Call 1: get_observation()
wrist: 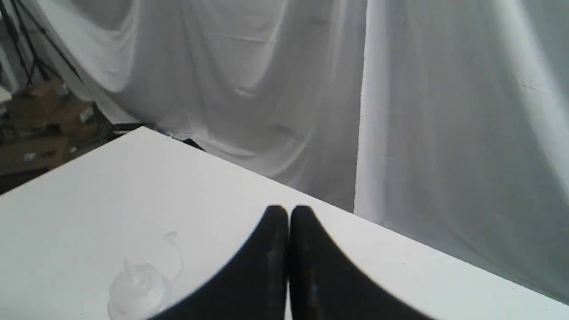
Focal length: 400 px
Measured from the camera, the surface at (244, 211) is 779 millimetres away.
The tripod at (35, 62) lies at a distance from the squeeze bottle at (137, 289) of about 2089 millimetres.
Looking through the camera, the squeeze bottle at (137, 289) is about 622 millimetres away.
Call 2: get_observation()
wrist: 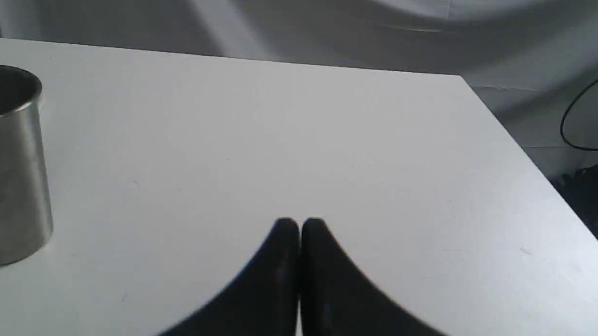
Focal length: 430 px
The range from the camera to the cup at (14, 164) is 285 millimetres.
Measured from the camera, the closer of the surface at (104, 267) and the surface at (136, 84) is the surface at (104, 267).
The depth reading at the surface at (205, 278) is 325 millimetres.
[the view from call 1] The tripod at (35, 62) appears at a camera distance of 2215 millimetres.
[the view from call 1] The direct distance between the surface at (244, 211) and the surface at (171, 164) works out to 254 millimetres.
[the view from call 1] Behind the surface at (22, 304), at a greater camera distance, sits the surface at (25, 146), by 1100 millimetres.
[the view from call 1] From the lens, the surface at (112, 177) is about 891 millimetres away.
